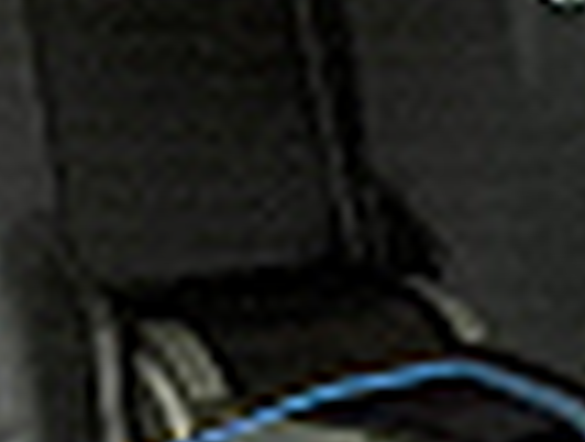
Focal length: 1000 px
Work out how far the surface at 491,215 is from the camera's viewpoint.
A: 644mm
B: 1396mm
A
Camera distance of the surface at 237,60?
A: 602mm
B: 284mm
A
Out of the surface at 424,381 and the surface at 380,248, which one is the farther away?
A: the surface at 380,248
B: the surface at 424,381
A
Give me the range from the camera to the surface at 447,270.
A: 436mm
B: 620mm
B
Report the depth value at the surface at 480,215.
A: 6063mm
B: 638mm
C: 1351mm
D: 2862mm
B
